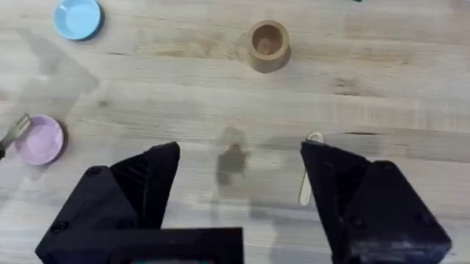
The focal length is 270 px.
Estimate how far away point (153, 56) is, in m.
0.434
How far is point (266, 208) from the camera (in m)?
0.402
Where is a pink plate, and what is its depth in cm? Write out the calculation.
Pixel: (38, 147)
Opposite edges: (27, 163), (54, 120)
Apparent size = √((54 - 27)² + (163 - 120)²) = 51 px
Actual size ≈ 7.7 cm
Distance from the camera = focal length × actual size / apparent size = 270 × 7.7 / 51 = 40.8 cm
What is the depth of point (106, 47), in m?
0.439
